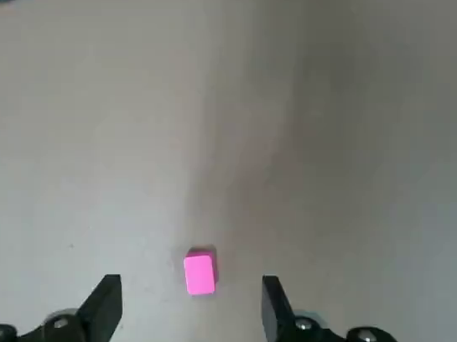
If the gripper moves 7 cm in the direction it points, is it still short of the pink block, or not?
=> yes
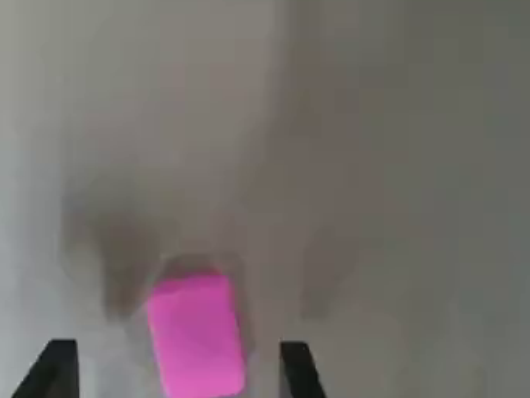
If the gripper moves 3 cm in the direction it points, is it still short of the pink block, or not?
=> no
